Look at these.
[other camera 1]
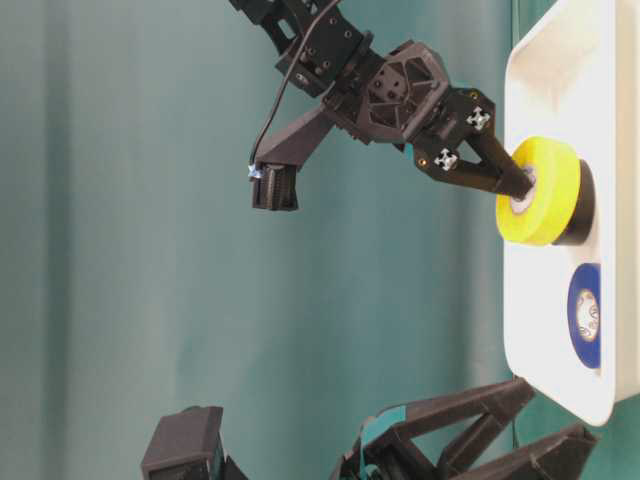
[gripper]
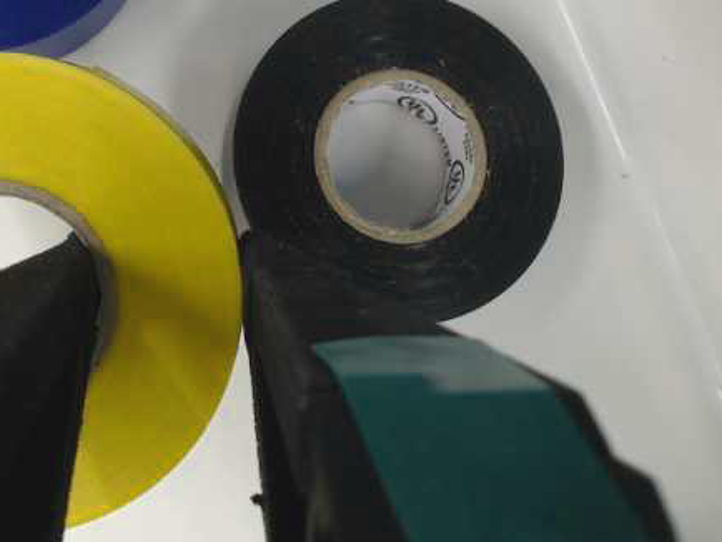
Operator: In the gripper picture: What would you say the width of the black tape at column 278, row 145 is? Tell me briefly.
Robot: roughly 6.9cm
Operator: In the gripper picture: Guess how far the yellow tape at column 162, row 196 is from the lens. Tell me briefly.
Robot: Maybe 14.1cm.
